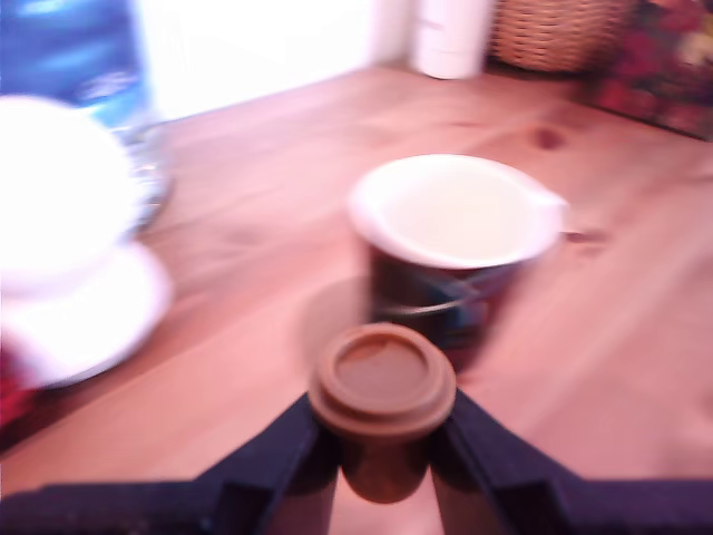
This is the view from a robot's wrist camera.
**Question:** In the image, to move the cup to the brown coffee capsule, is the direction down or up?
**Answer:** Down.

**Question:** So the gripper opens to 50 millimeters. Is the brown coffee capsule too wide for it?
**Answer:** No.

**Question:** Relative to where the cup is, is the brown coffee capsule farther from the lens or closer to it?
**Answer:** Closer.

